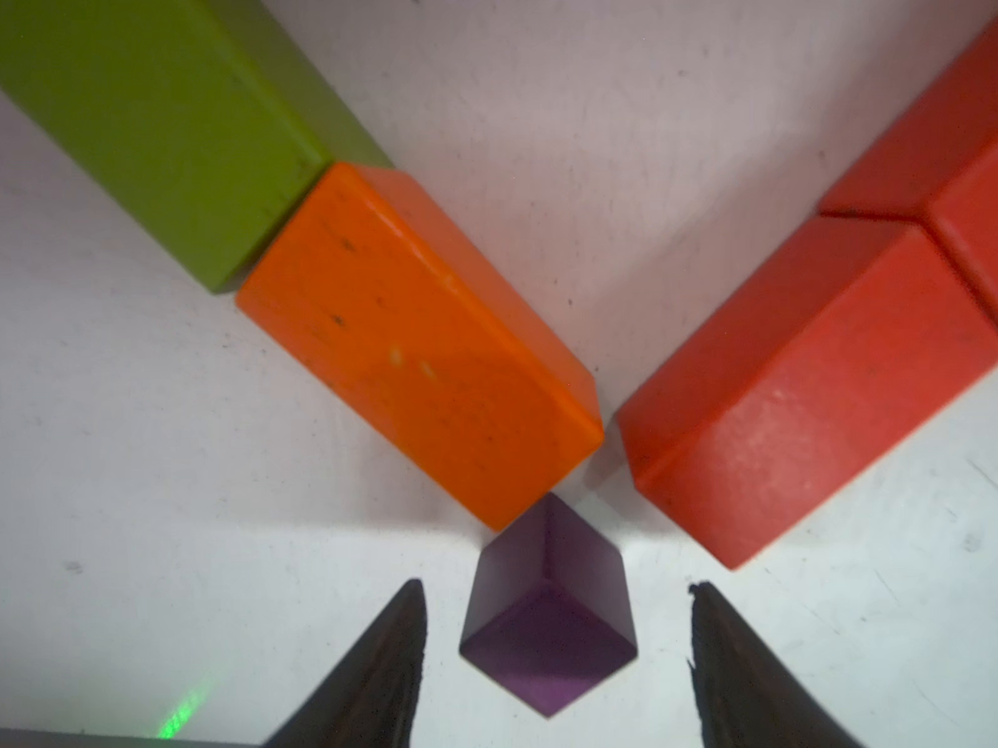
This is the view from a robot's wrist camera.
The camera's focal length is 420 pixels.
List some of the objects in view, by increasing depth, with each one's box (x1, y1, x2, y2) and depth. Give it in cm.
- orange block: [237, 163, 603, 529], 6.6 cm
- purple block: [460, 494, 637, 717], 8.6 cm

